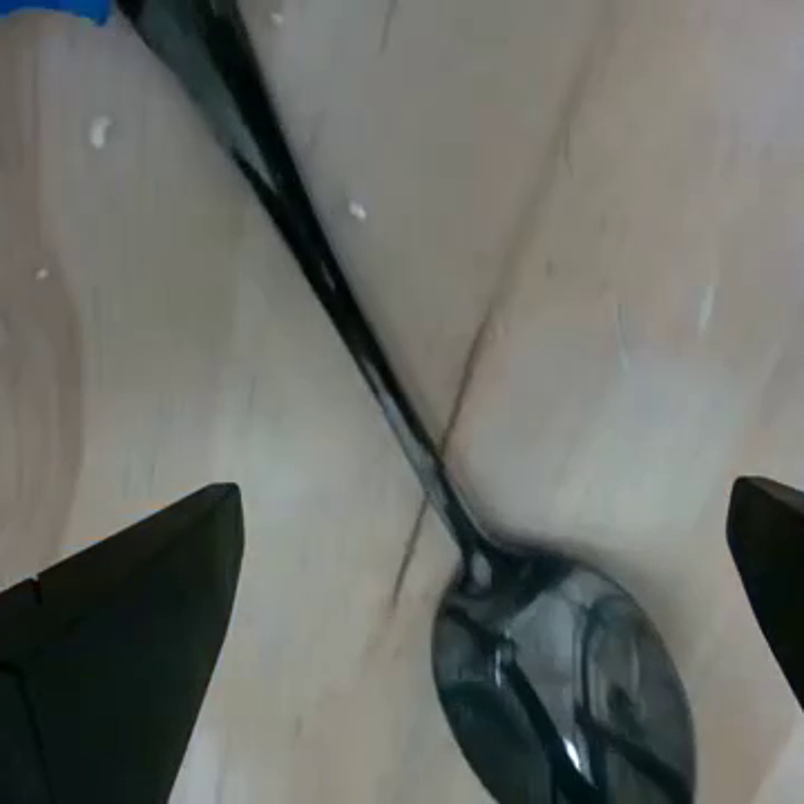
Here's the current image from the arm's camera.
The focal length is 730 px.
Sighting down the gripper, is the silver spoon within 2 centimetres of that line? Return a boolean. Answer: false
